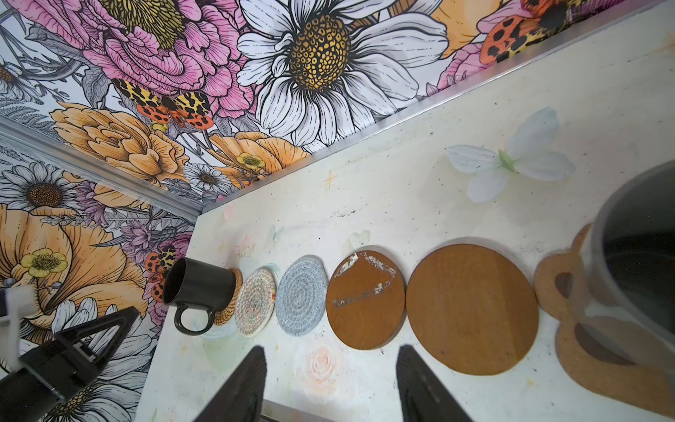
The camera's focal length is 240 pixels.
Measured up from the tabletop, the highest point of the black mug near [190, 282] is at 10.3 centimeters.
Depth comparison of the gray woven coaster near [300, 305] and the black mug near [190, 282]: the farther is the black mug.
